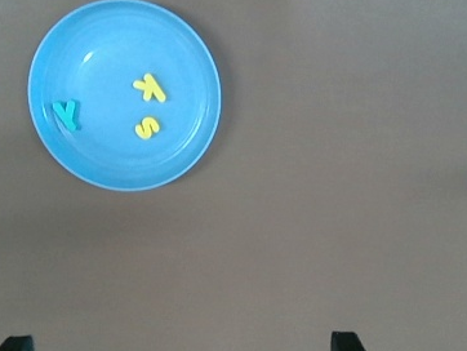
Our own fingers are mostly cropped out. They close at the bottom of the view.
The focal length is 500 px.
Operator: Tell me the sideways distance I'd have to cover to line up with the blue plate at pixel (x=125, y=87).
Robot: My estimate is 3.4 inches to the left.
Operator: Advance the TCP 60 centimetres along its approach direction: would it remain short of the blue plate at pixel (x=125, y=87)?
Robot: No.
